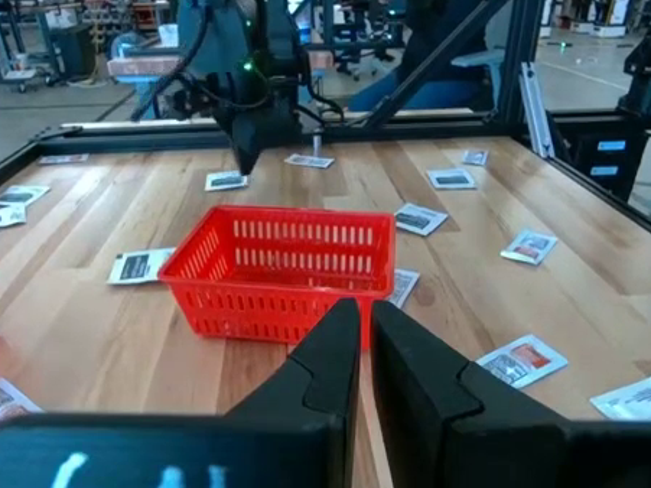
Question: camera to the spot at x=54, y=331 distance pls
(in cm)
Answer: The camera is 35.0 centimetres from the spot at x=54, y=331.

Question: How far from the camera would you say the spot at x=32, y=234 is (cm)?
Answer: Roughly 49.1 centimetres from the viewpoint.

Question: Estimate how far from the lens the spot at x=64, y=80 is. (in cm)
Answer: About 369.3 centimetres.

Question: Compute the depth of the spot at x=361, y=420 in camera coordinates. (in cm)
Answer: About 26.5 centimetres.

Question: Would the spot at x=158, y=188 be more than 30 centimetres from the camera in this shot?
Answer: Yes.

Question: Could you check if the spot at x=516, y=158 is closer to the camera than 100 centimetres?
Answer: Yes.

